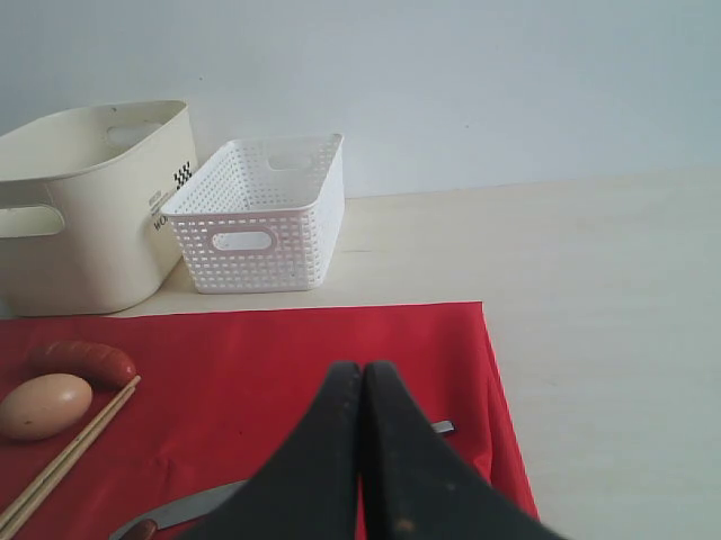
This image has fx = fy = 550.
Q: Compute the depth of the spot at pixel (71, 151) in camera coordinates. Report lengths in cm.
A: 66.0 centimeters
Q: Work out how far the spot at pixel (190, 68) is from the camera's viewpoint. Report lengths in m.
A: 0.637 meters
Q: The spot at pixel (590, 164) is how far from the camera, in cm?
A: 67.1 centimeters
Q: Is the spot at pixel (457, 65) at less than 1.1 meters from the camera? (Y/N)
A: Y
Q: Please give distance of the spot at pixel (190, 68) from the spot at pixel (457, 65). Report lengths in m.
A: 0.302 meters
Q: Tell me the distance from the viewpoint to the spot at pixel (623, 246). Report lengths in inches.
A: 21.3 inches
